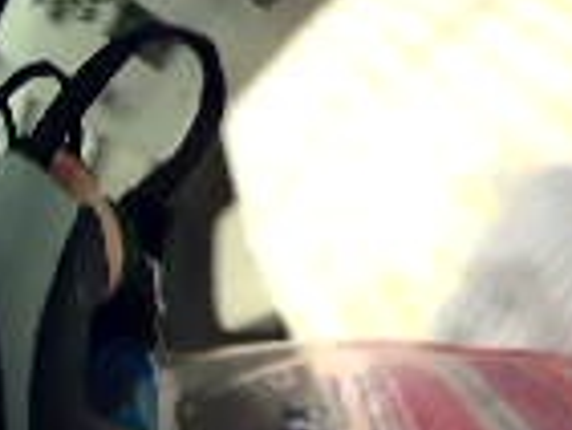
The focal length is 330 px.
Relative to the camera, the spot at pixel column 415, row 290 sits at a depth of 0.314 m.
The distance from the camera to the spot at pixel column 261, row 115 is 0.673 m.
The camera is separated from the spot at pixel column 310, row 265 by 0.444 m.
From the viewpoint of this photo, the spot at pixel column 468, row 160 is 0.300 m away.
